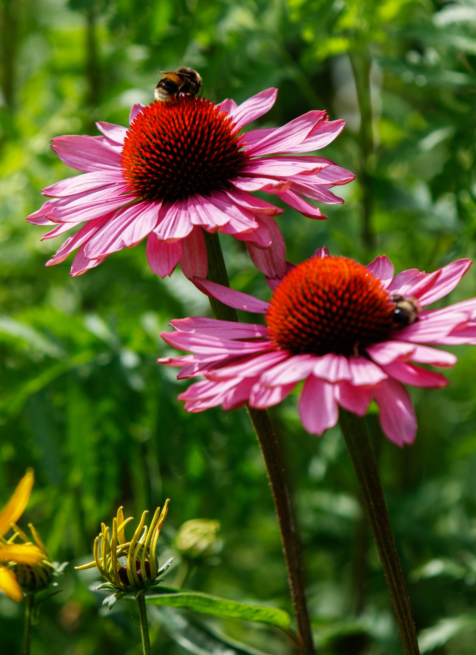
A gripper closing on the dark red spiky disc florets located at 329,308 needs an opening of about 4 centimetres.
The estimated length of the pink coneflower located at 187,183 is 10 centimetres.
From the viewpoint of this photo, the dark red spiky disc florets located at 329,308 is 27 centimetres away.
